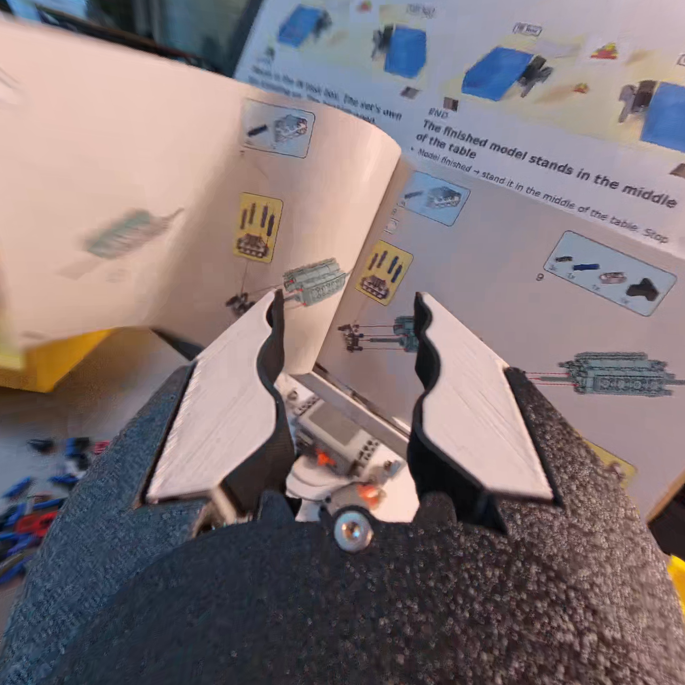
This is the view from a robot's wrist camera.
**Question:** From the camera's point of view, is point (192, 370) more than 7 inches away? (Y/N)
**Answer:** N

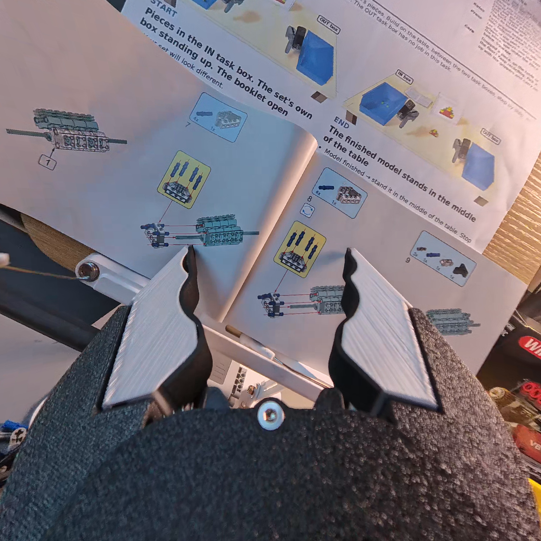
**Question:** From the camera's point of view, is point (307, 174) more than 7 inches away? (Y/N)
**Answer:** N

